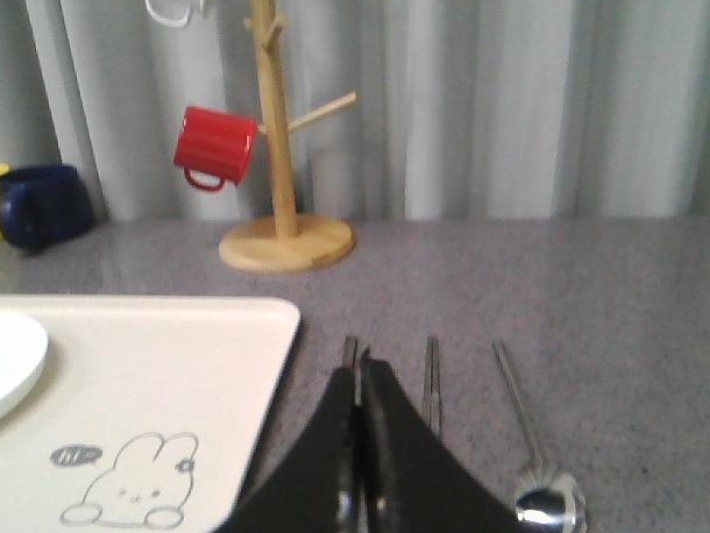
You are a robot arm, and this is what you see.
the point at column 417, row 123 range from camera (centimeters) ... 65.5
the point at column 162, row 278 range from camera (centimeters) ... 57.7
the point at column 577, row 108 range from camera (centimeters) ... 63.7
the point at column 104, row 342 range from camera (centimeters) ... 47.2
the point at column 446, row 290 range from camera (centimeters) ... 53.5
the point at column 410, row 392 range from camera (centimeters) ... 40.4
